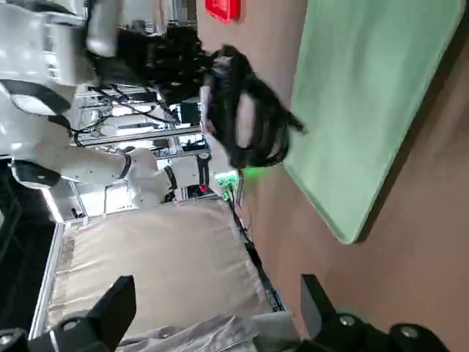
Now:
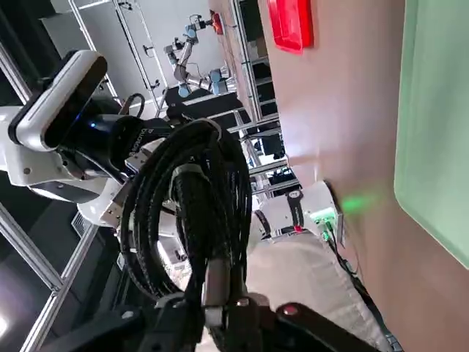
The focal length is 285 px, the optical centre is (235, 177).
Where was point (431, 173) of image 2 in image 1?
[309, 141]
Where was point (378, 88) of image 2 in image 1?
[283, 67]
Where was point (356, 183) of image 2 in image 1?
hidden
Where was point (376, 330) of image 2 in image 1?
[257, 282]
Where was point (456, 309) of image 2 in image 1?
[310, 246]
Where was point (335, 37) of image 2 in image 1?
[257, 15]
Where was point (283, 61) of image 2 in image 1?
[211, 27]
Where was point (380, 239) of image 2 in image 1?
[269, 198]
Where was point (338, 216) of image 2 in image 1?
[239, 179]
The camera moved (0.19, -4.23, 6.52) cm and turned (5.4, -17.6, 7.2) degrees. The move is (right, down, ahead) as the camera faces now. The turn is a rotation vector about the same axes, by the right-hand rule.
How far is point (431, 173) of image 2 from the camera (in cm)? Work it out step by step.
Same point in image 1: (309, 141)
Lens distortion: small
With the camera's turn undone = (309, 141) rotated by (-5.4, 17.6, -7.2) degrees = (408, 149)
Disparity in y = 149 - 173 = -24 px
Pixels from centre = 149 - 177 = -28 px
Depth = (focal length * move down - pixels from centre * move ahead) / disparity = (285 * (-4.23) - (-28) * 6.52) / (-24) = (-1205.55 - (-182.56)) / (-24) = -1022.99 / (-24) = 42.6 cm
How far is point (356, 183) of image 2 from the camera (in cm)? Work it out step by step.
Same point in image 1: hidden, so can't triangulate
Depth ≈ 72.9 cm
